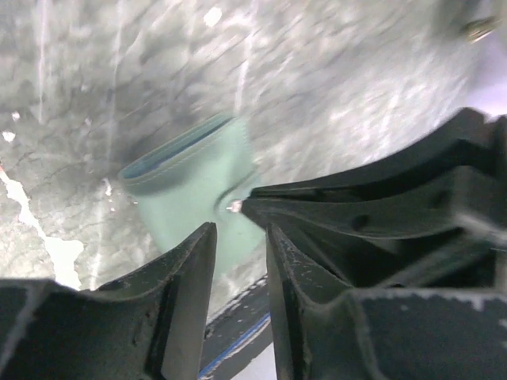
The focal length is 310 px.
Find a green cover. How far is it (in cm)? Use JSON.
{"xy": [184, 184], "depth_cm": 17.5}
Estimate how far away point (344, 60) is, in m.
0.25
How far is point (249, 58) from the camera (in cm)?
18.9
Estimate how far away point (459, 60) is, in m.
0.42
